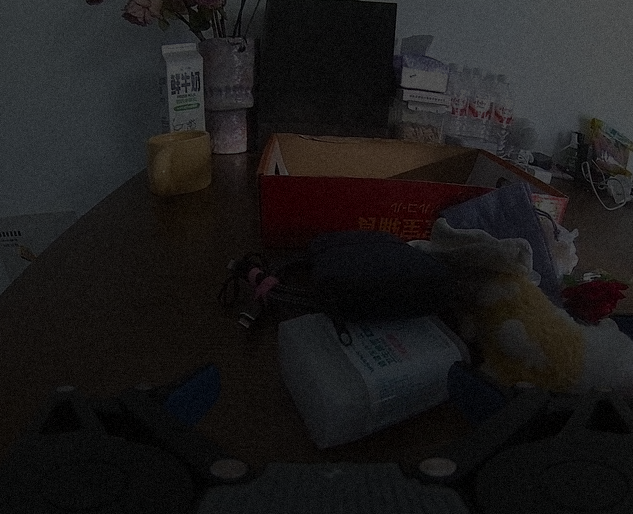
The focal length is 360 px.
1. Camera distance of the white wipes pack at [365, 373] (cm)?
approx. 14.8 cm
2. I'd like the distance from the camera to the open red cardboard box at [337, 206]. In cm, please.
approx. 31.6 cm
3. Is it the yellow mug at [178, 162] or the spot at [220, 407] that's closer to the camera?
the spot at [220, 407]
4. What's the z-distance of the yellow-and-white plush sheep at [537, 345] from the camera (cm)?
approx. 14.8 cm
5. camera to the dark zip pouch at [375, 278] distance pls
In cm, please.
approx. 17.1 cm
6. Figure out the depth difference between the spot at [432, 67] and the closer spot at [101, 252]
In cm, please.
approx. 26.7 cm
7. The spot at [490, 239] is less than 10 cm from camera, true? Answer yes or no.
no
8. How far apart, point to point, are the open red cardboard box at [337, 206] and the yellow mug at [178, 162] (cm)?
approx. 25.9 cm
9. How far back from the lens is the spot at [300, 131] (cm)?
approx. 68.0 cm
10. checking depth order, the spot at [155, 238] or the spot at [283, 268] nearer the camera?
the spot at [283, 268]
